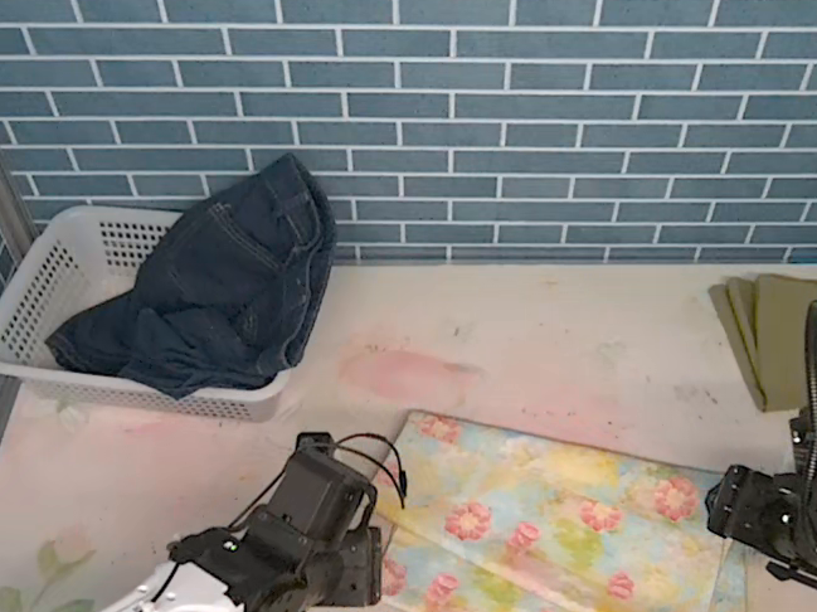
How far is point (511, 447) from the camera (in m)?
1.04
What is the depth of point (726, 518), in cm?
84.5
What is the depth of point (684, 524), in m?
0.97
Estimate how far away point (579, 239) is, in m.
1.26
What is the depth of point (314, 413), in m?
1.09
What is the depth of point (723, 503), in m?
0.84
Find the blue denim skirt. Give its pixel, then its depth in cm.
(237, 285), 116.5 cm
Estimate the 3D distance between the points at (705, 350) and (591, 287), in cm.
17.0
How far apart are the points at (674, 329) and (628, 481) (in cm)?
26.6
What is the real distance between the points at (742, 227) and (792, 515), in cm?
56.2
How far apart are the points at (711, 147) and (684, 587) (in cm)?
53.2
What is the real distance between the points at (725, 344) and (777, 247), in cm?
19.7
